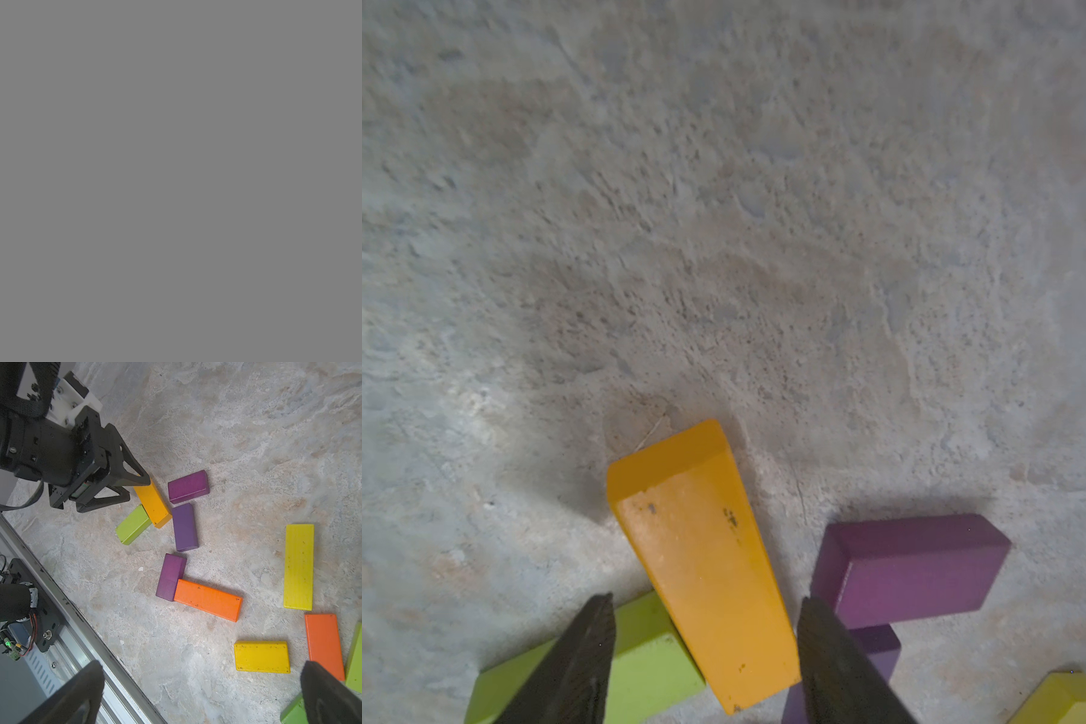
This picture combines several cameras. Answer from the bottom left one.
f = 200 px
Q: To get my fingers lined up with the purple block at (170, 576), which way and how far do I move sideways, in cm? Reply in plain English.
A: Something like 4.8 cm to the left.
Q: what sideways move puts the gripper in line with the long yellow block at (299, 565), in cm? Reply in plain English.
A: About 10.9 cm to the right, I think.
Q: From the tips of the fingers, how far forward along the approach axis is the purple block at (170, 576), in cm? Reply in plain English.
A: Around 18.3 cm to go.
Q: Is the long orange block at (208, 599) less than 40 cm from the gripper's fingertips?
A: Yes.
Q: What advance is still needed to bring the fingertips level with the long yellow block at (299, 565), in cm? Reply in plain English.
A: 13.9 cm.
